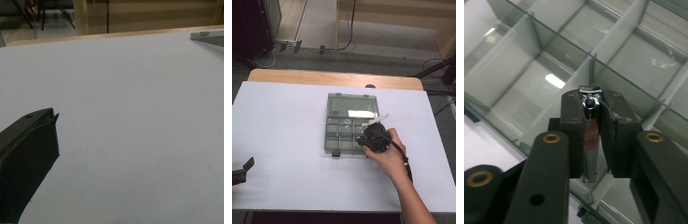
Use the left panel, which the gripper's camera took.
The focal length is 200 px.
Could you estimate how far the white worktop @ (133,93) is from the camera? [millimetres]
252
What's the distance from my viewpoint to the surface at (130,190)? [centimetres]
14.8
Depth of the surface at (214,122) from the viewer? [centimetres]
20.3
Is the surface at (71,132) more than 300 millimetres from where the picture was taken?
No
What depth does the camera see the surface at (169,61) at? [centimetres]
32.9
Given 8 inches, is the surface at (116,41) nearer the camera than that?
No
